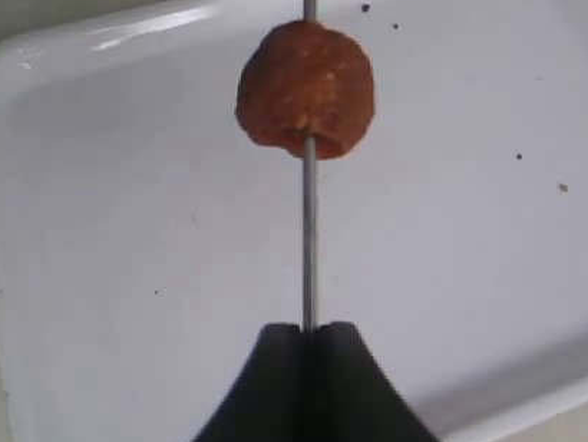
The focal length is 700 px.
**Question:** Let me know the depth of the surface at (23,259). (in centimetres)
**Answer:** Roughly 24.0 centimeters from the viewpoint.

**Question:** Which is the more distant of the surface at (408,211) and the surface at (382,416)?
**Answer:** The surface at (408,211) is more distant.

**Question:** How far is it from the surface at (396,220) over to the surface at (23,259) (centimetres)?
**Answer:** Looks like 12.9 centimeters.

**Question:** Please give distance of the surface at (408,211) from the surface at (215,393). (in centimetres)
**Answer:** That's roughly 9.2 centimeters.

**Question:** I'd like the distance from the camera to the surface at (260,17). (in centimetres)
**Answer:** Approximately 28.8 centimeters.

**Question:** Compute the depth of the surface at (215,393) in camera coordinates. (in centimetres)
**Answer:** Somewhere near 22.6 centimeters.

